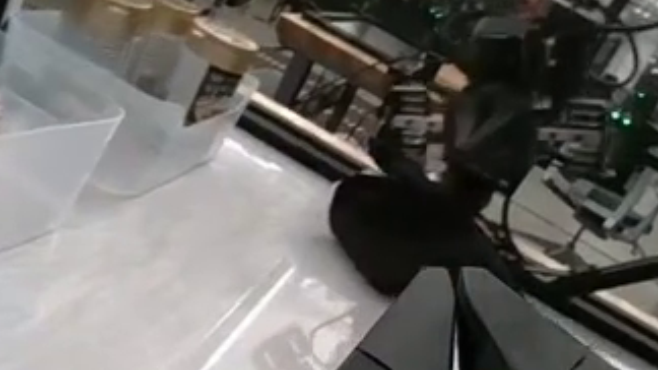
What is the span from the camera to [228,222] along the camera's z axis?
533 millimetres

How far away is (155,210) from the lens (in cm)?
49.6

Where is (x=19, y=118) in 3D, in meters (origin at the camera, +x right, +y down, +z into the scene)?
(-0.207, -0.044, 0.465)

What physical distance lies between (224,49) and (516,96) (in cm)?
24.3

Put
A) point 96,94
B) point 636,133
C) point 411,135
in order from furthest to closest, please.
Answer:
1. point 636,133
2. point 411,135
3. point 96,94

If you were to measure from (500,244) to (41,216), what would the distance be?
0.492 m

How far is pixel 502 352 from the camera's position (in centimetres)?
7.4

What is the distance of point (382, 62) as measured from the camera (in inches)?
70.01

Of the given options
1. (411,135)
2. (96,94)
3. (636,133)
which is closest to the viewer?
(96,94)

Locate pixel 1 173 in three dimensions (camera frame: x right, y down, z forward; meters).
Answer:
(-0.160, -0.005, 0.341)

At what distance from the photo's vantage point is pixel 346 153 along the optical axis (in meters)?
0.799

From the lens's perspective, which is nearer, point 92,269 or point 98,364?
point 98,364

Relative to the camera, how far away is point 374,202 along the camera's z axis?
607 millimetres

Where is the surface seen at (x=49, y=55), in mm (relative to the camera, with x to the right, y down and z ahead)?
(-185, -86, 459)

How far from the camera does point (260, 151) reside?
0.707 metres

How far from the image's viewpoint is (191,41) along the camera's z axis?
56.3 cm

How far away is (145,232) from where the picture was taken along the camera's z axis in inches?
18.18

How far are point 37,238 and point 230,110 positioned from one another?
23.4cm

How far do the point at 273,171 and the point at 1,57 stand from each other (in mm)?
275

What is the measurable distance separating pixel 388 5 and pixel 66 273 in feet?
8.869

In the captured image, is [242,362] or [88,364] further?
[242,362]

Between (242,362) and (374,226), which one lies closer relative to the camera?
(242,362)

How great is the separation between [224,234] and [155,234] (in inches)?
2.38
